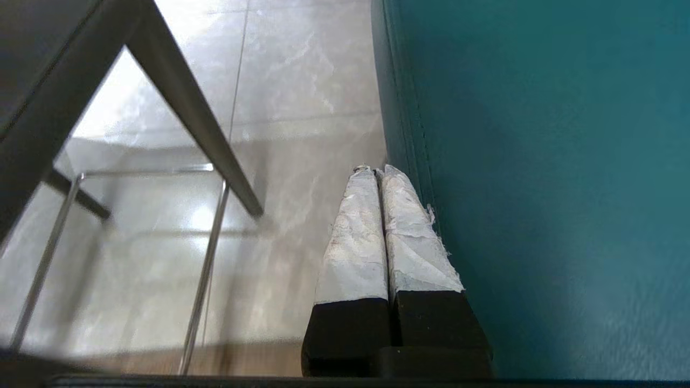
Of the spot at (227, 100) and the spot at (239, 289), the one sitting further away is the spot at (227, 100).
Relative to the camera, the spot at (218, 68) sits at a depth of 114.0 centimetres.
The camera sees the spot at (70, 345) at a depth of 70.6 centimetres.
